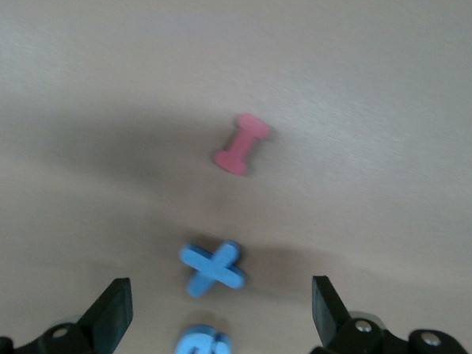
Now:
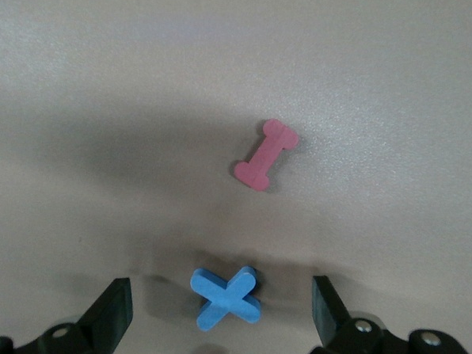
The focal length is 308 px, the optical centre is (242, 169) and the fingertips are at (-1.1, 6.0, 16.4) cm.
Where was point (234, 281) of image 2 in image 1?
[218, 253]
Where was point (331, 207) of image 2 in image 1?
[302, 187]
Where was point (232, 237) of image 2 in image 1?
[214, 215]
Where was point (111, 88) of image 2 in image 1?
[107, 90]
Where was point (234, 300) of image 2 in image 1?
[220, 269]
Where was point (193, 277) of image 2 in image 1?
[182, 251]
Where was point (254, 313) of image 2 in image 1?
[238, 280]
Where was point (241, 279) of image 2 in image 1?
[225, 251]
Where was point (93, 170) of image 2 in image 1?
[93, 163]
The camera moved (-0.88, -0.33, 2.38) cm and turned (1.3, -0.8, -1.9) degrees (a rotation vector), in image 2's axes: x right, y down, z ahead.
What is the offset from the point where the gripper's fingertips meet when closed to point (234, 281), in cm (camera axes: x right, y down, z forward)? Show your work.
In image 1: (218, 253)
Lens distortion: small
With the camera's turn undone = (218, 253) rotated by (-1.3, 0.8, 1.9) degrees = (219, 260)
Disparity in y = 260 - 281 = -21 px
Pixels from centre = 260 - 169 = 91 px
Depth = (focal length * move down - pixels from centre * move ahead) / disparity = (308 * (-0.33) - 91 * 2.38) / (-21) = (-101.64 - 216.58) / (-21) = -318.22 / (-21) = 15.2 cm
Right of the camera = (x - centre x) * depth / focal length = (234 - 242) * 15.2 / 308 = -0.4 cm
Down from the camera = (y - centre y) * depth / focal length = (281 - 169) * 15.2 / 308 = 5.5 cm
From the fingertips = (right, down, depth) - fingertips = (-0.4, 5.5, 15.2) - (-1.1, 6.0, 16.4) = (0.7, -0.5, -1.2) cm
Would the fingertips close on that exact spot? yes
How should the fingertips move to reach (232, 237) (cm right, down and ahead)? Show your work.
In image 1: (214, 215)
Lens distortion: small
With the camera's turn undone = (214, 215) rotated by (-1.3, 0.8, 1.9) degrees = (217, 221)
Disparity in y = 221 - 237 = -16 px
Pixels from centre = 221 - 169 = 52 px
Depth = (focal length * move down - pixels from centre * move ahead) / disparity = (308 * (-0.33) - 52 * 2.38) / (-16) = (-101.64 - 123.76) / (-16) = -225.4 / (-16) = 14.1 cm
Right of the camera = (x - centre x) * depth / focal length = (232 - 242) * 14.1 / 308 = -0.5 cm
Down from the camera = (y - centre y) * depth / focal length = (237 - 169) * 14.1 / 308 = 3.1 cm
From the fingertips = (right, down, depth) - fingertips = (-0.5, 3.1, 14.1) - (-1.1, 6.0, 16.4) = (0.6, -2.9, -2.3) cm
Would the fingertips close on that exact spot? no
